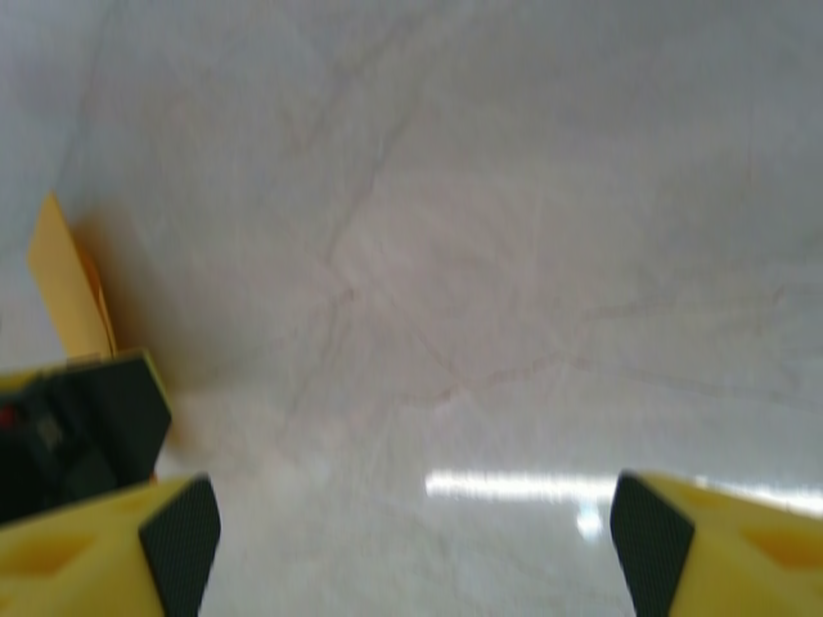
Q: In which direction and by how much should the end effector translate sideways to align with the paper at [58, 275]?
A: Left by 19.5 cm
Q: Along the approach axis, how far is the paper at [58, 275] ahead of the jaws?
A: Around 18.9 cm
